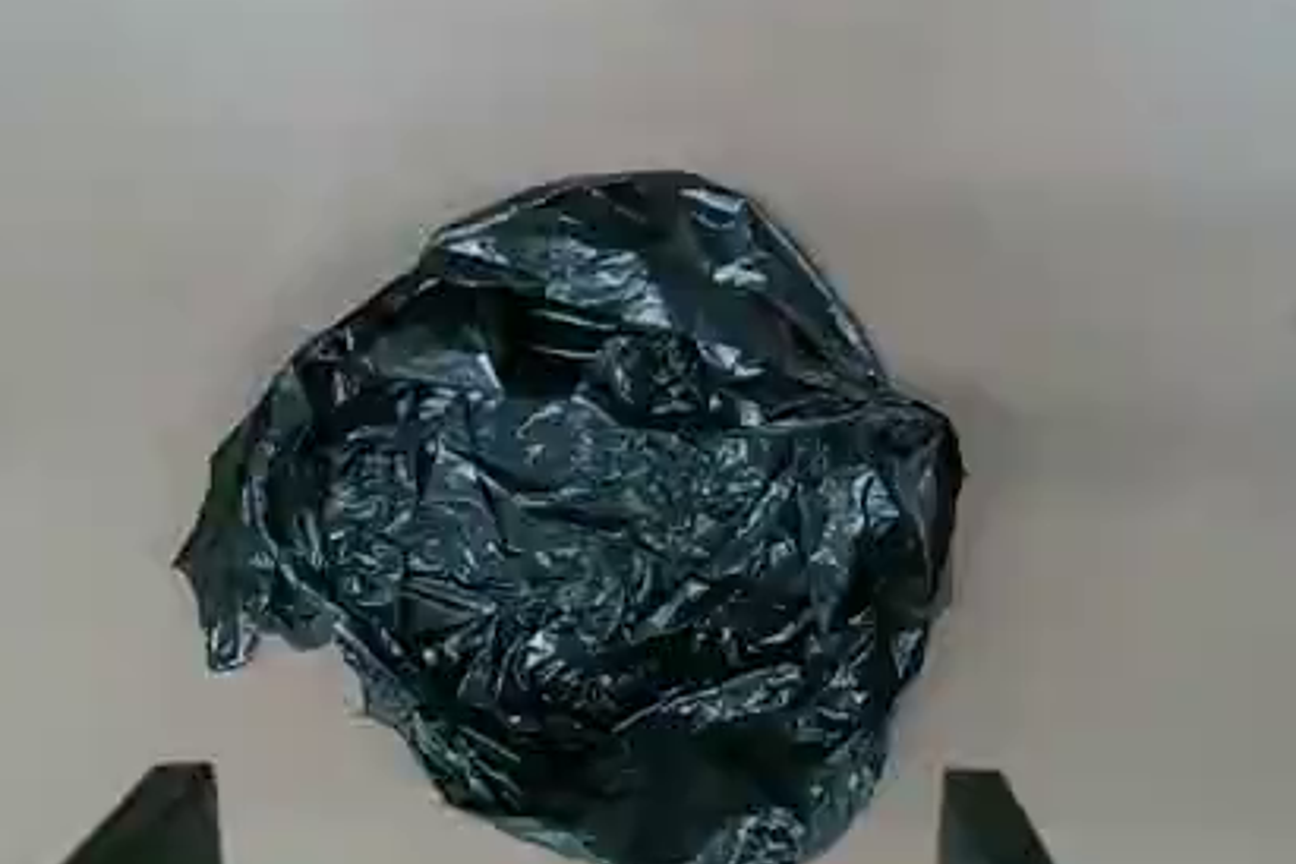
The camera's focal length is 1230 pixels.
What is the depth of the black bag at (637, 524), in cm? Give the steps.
True size ≈ 34.0 cm
Opposite edges: (315, 335), (908, 683)
Size in pixels = √((908 − 315)² + (683 − 335)²) = 688 px
Distance from the camera = focal length × true size ÷ size in pixels = 1230 × 34.0 ÷ 688 = 60.8 cm
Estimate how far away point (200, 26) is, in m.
0.59
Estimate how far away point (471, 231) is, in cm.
55.7
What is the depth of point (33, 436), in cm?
64.3
